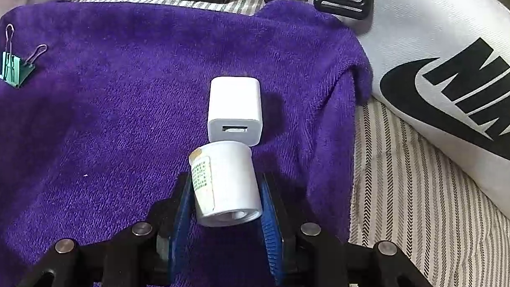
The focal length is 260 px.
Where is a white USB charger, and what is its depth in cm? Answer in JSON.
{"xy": [236, 108], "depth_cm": 12.5}
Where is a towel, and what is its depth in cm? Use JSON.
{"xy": [116, 122], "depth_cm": 15.1}
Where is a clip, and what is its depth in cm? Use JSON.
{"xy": [17, 68], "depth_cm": 16.4}
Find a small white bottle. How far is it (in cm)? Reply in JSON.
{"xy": [227, 186], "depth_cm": 9.8}
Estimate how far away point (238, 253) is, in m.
0.108
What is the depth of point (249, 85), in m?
0.134
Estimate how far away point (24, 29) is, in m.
0.196
